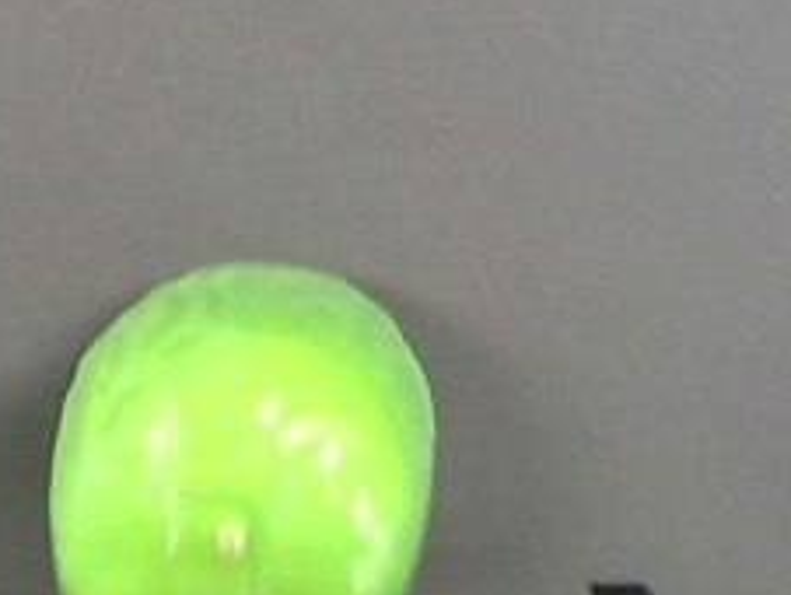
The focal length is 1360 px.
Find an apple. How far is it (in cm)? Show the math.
Pixel: (246, 484)
Opposite edges: (50, 484), (432, 484)
Apparent size = 432 - 50 = 382 px
True size ≈ 7.0 cm
Depth = focal length · true size / apparent size = 1360 · 7.0 / 382 = 24.9 cm
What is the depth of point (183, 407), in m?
0.235
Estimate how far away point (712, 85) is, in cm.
28.3
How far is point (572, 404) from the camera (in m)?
0.292
